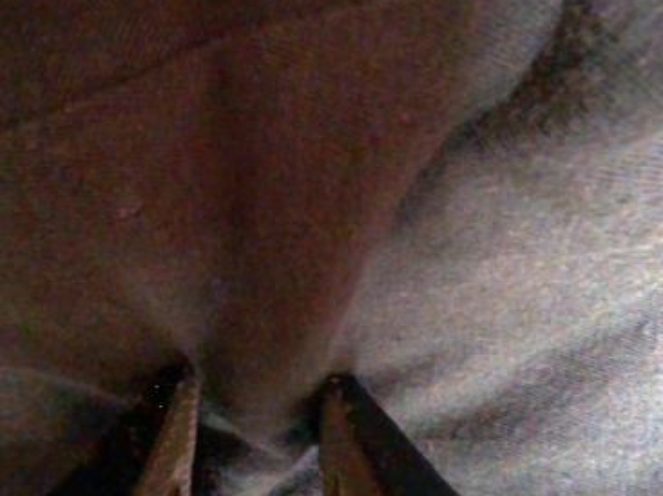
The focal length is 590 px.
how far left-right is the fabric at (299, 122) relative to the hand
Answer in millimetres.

right: 6mm

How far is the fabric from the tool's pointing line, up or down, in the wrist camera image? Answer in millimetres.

up: 47mm

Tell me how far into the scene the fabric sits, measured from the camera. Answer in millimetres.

about 76mm

